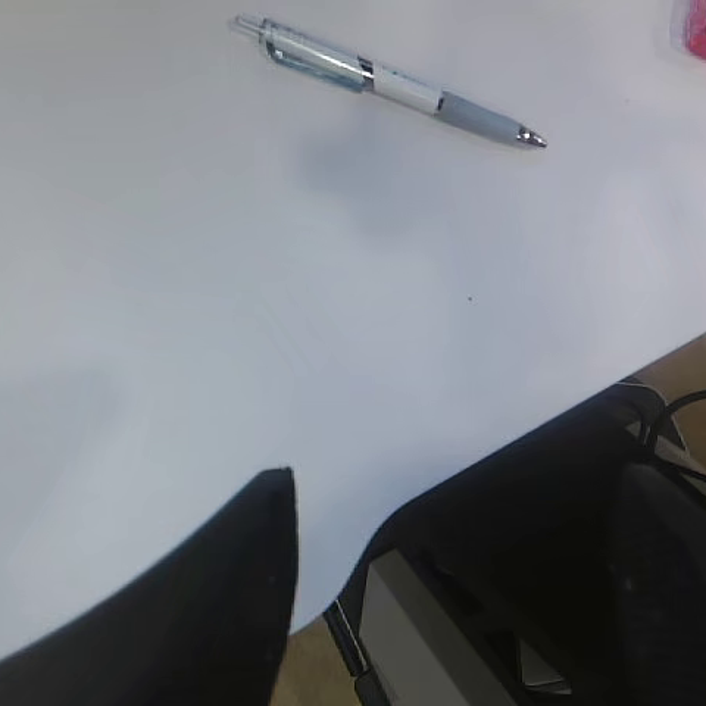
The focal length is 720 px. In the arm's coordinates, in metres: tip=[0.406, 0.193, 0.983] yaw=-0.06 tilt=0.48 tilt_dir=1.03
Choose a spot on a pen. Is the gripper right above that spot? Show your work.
Pen: at (293, 50)
Spot straight below the gripper: (343, 423)
Gap right in the image ≈ -0.024 m
Gap up in the image ≈ 0.166 m
Image right, in the arm's axes = (cos(yaw), sin(yaw)) = (cos(-0.06), sin(-0.06)) = (0.998, -0.060)
Image up, in the arm's axes = (-sin(yaw), cos(yaw)) = (0.060, 0.998)
Move = gap right · image right + gap up · image up = -0.024 · (0.998, -0.060) + 0.166 · (0.060, 0.998) = (-0.014, 0.167) m
New position = tip + move = (0.406, 0.193) + (-0.014, 0.167) = (0.392, 0.360) m
Distance to move = √((-0.014)² + 0.167²) = 0.168 m
Lined up (within 0.02 m)? 0.168 ≥ 0.02, so no
